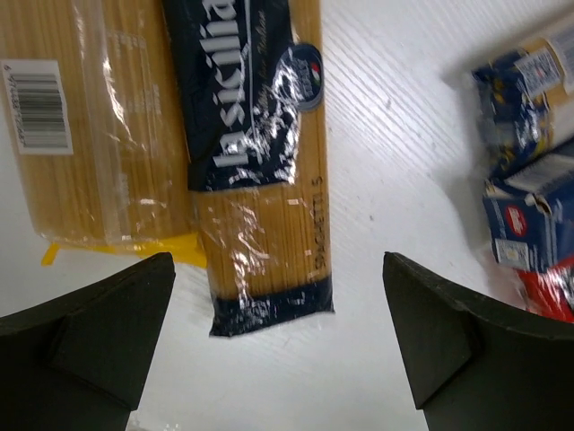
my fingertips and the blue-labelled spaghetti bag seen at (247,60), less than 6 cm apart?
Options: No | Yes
No
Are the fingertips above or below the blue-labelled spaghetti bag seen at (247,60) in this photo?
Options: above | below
below
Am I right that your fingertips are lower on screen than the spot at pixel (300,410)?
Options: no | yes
no
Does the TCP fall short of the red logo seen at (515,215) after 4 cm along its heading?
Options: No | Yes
Yes
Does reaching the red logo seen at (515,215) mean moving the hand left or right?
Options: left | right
right
